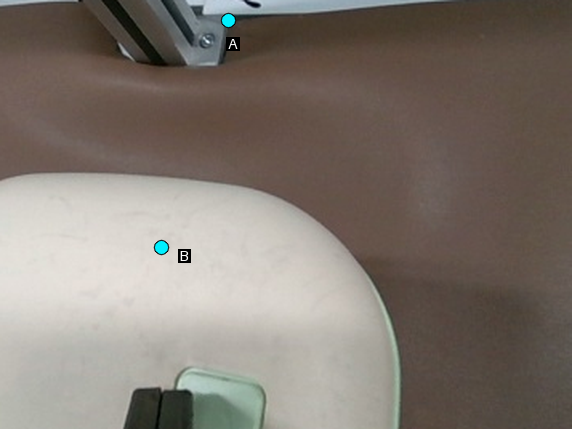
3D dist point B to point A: 27.8 cm
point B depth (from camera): 20.3 cm
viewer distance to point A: 43.7 cm
